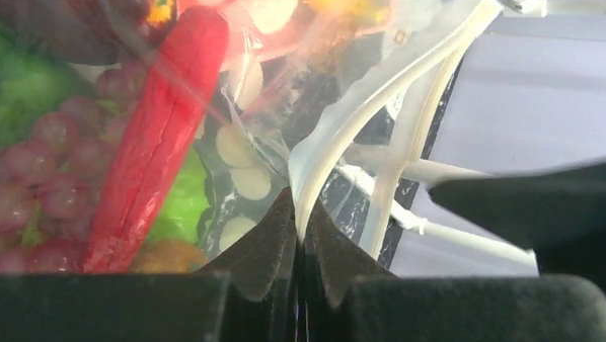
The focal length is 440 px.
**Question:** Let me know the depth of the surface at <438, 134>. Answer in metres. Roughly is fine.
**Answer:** Maybe 0.98m.

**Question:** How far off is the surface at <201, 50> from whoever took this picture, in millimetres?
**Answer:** 186mm, roughly.

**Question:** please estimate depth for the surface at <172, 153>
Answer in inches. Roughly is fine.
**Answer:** About 7in from the camera.

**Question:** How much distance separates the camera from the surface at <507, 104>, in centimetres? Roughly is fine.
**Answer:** 93cm from the camera.

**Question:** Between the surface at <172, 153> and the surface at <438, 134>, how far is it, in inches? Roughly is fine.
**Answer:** Roughly 34in.

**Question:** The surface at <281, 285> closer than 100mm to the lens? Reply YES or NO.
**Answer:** YES

